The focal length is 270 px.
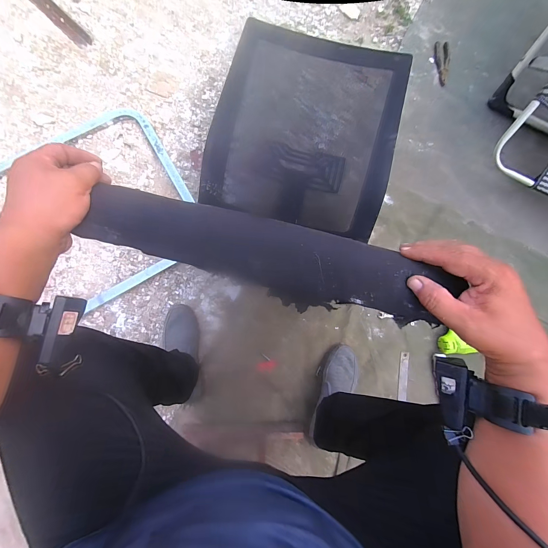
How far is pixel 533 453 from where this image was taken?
0.238 metres

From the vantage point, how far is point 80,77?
897 mm

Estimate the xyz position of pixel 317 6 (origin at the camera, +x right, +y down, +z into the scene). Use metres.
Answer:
(0.154, -0.949, 0.971)

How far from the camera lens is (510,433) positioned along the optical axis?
0.254 metres

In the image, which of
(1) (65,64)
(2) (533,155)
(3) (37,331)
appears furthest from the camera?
(1) (65,64)

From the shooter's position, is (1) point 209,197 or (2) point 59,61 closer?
(1) point 209,197

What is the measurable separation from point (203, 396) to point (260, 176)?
63.0 centimetres

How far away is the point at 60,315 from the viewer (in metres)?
0.286

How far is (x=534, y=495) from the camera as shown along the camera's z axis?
0.235 m

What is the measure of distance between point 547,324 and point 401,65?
837 mm

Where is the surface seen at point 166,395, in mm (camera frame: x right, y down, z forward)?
(-233, 264, 593)

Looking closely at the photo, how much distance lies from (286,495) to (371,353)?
52.3 centimetres

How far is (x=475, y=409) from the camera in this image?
0.279m

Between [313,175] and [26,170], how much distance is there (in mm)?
632

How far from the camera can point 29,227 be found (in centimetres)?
25.0

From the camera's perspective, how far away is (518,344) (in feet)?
0.793

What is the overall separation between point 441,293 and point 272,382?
22.69 inches

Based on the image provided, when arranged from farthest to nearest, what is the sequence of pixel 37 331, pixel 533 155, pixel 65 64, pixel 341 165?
pixel 65 64 → pixel 533 155 → pixel 341 165 → pixel 37 331

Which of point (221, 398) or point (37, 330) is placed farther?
point (221, 398)

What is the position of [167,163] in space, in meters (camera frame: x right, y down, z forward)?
(-0.325, -0.338, 0.836)

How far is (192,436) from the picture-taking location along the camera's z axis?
0.712 m

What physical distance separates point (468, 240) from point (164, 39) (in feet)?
3.920

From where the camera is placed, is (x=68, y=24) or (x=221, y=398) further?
(x=68, y=24)
